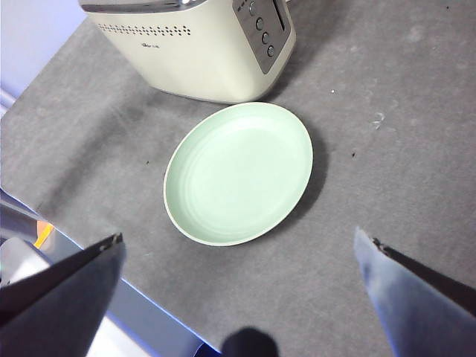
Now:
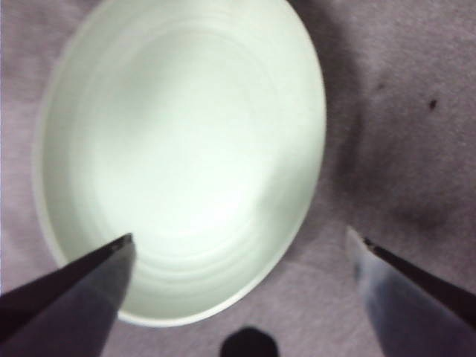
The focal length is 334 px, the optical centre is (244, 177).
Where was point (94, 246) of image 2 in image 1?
[190, 224]
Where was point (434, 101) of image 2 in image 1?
[354, 153]
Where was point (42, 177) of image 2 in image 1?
[165, 190]
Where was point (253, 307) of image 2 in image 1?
[279, 244]
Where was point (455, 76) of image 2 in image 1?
[360, 145]
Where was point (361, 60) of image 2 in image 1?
[325, 140]
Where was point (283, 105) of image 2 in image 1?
[294, 155]
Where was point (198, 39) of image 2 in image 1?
[254, 132]
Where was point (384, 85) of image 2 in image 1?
[335, 149]
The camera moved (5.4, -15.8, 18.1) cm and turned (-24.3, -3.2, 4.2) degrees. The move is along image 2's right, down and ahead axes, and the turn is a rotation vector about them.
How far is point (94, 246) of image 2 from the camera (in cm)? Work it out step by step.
Same point in image 1: (190, 224)
Lens distortion: small
Without the rotation = (190, 224) rotated by (24.3, 3.2, -4.2) degrees = (206, 83)
Disparity in y = 83 - 246 = -163 px
Pixels from centre = 83 - 177 = -94 px
Depth = (focal length * move down - pixels from centre * move ahead) / disparity = (334 * (-15.8) - (-94) * 18.1) / (-163) = (-5277.2 - (-1701.4)) / (-163) = -3575.8 / (-163) = 21.9 cm
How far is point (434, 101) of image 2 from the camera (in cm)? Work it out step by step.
Same point in image 1: (354, 153)
Lens distortion: small
Without the rotation = (354, 153) rotated by (24.3, 3.2, -4.2) degrees = (385, -17)
Disparity in y = -17 - 101 = -118 px
Pixels from centre = -17 - 177 = -194 px
Depth = (focal length * move down - pixels from centre * move ahead) / disparity = (334 * (-15.8) - (-194) * 18.1) / (-118) = (-5277.2 - (-3511.4)) / (-118) = -1765.8 / (-118) = 15.0 cm
